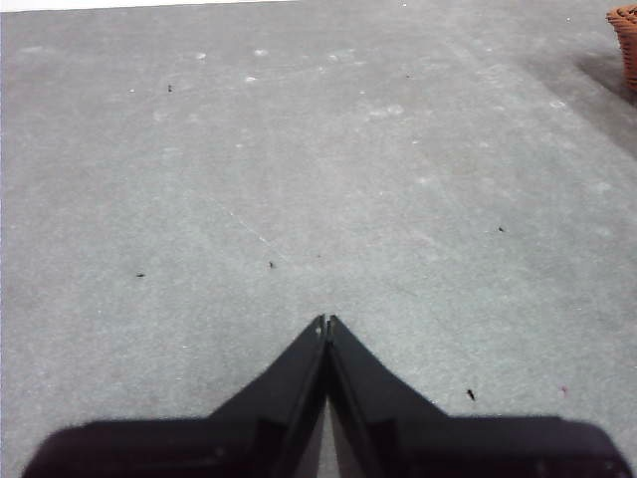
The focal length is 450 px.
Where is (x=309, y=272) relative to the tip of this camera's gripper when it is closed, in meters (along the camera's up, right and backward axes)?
(0.008, -0.010, -0.127)

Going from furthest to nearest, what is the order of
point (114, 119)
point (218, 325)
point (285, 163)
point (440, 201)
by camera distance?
point (114, 119)
point (285, 163)
point (440, 201)
point (218, 325)

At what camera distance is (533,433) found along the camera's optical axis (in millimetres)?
55

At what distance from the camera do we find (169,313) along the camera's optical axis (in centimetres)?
23.7

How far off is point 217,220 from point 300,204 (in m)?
0.056

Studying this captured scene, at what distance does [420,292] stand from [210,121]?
0.809 ft

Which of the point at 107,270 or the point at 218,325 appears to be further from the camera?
the point at 107,270

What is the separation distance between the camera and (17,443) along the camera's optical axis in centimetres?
18.6

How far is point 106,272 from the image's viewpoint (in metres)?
0.258

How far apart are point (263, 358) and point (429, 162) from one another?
0.678 feet

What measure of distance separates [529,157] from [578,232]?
8.8cm

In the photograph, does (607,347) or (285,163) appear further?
(285,163)

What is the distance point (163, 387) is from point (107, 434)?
164mm

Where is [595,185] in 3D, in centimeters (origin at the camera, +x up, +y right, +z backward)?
(3.9, 19.4, -32.6)

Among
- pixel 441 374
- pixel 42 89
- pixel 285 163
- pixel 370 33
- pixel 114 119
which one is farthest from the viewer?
pixel 370 33

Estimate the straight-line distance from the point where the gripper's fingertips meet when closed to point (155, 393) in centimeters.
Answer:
11.3

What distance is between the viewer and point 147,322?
23.3cm

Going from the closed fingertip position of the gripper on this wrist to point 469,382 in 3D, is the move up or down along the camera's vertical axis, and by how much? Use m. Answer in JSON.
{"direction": "down", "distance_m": 0.039}

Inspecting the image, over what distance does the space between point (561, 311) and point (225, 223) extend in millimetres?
202

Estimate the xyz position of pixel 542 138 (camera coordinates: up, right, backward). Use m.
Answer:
(0.083, 0.179, -0.376)

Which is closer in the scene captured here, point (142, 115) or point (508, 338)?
point (508, 338)

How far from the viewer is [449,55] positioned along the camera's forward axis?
0.514m

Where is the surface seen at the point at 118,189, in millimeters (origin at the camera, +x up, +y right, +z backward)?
(35, -145, -317)

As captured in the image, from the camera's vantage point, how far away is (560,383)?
210 mm

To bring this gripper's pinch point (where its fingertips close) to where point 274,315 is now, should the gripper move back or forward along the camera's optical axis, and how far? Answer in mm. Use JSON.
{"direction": "forward", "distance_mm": 104}

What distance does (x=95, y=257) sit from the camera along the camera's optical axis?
10.53 inches

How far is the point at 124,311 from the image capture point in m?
0.238
